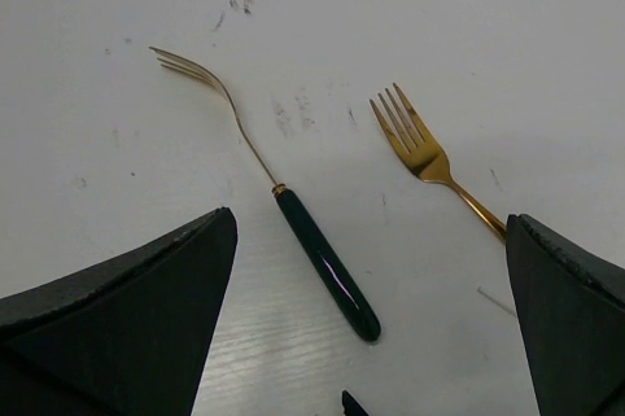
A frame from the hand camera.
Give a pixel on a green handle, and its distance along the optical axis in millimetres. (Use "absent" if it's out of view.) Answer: (327, 268), 241 mm
